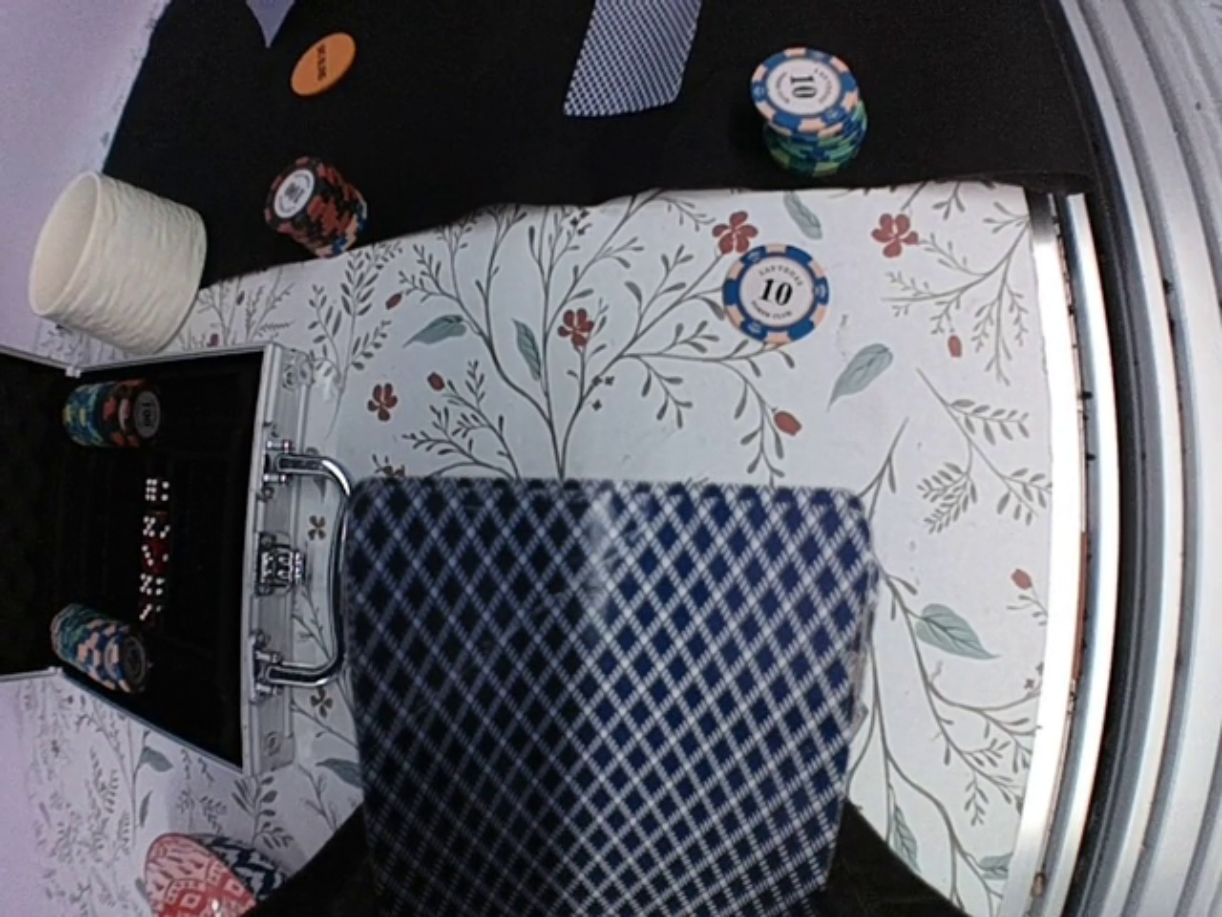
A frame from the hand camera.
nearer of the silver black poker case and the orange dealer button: the silver black poker case
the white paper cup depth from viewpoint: 27.7cm
